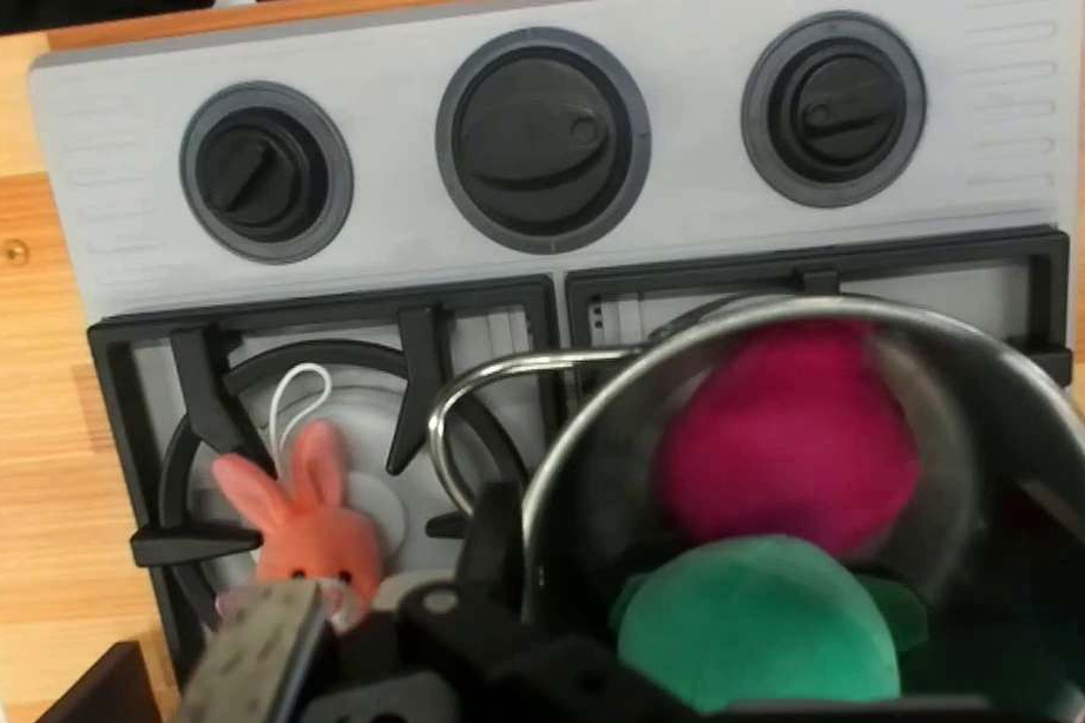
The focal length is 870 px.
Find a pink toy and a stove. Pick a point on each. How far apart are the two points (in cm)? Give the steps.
Pink toy: at (784, 455), depth ≈ 20.0 cm
Stove: at (360, 184), depth ≈ 25.0 cm
Offset across the image ≈ 13.7 cm
Depth offset = 25.0 − 20.0 = 5.0 cm
Total distance = √(offset across the image² + depth offset²) = √(13.7² + 5.0²) = 14.6 cm
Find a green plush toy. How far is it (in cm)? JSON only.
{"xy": [753, 626], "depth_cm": 16.9}
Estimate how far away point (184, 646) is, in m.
0.289
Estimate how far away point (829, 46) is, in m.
0.227
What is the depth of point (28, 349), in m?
0.284
